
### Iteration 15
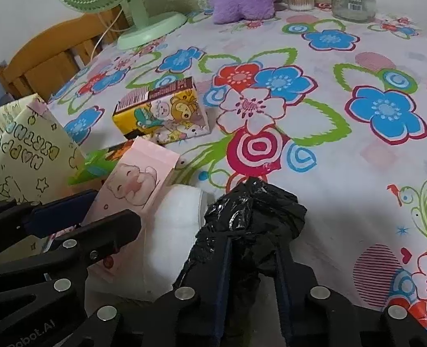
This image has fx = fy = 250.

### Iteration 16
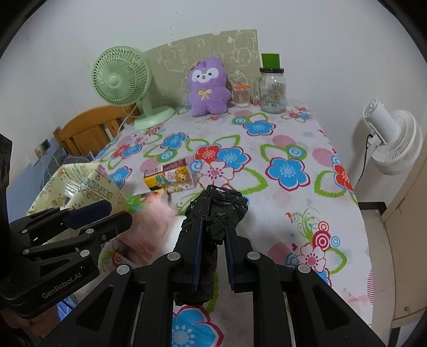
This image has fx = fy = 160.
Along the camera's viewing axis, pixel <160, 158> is fourteen inches out.
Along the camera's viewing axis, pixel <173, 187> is eleven inches out.
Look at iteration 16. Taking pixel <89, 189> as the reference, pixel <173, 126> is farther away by twelve inches.
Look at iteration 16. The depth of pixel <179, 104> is twenty-five inches.
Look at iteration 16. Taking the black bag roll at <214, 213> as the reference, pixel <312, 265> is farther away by one inch.
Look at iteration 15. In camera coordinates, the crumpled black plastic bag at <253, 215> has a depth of five inches.
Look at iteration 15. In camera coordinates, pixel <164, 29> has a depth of nineteen inches.
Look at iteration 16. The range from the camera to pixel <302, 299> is two inches.
